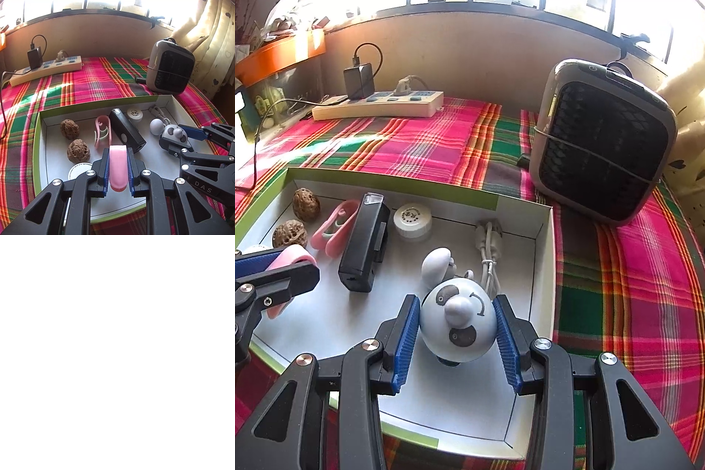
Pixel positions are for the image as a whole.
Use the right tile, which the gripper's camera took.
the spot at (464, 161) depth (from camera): 237 millimeters.
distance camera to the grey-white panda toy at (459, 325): 99 millimeters.
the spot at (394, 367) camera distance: 67 millimeters.
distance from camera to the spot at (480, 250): 153 millimeters.
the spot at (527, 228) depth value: 164 millimeters.
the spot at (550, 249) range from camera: 127 millimeters.
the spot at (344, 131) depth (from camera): 286 millimeters.
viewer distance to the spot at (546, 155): 174 millimeters.
